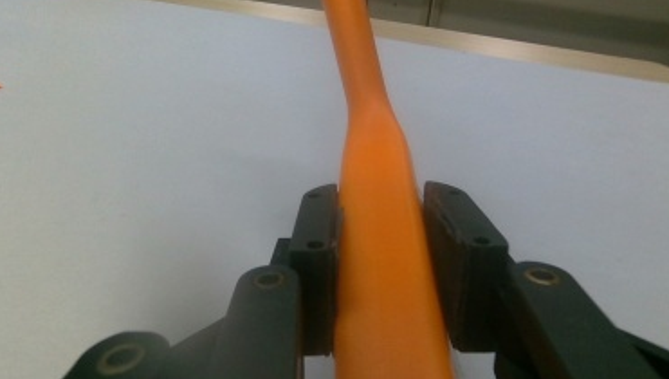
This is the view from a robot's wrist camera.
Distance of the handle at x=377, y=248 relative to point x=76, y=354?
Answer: 12.0 cm.
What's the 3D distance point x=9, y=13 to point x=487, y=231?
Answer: 48.0 cm.
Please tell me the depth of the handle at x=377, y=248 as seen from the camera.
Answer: 8.8 cm.
